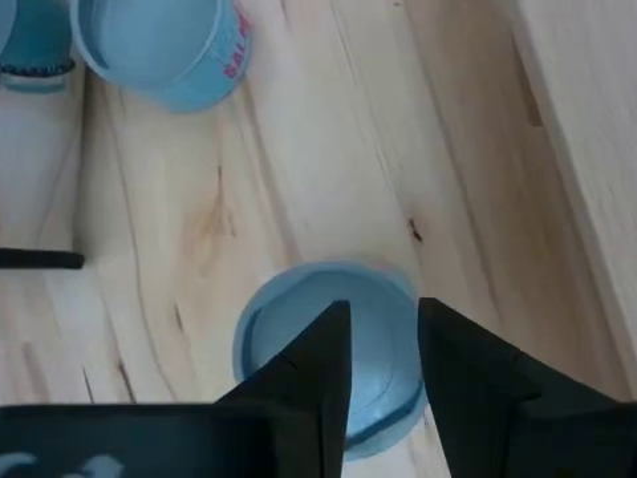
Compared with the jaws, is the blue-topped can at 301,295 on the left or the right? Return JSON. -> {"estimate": "left"}
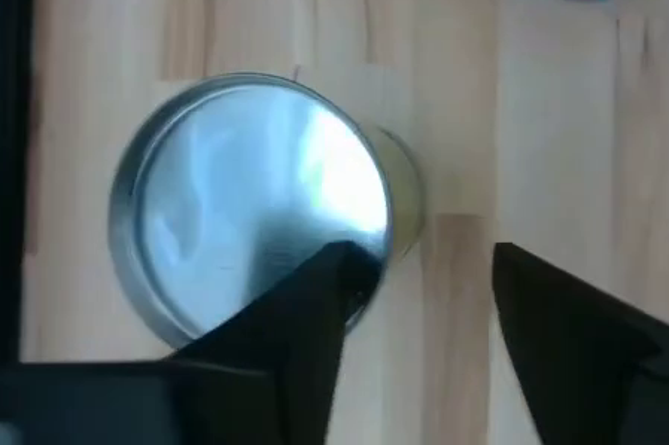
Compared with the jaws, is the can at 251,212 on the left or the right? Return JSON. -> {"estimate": "left"}
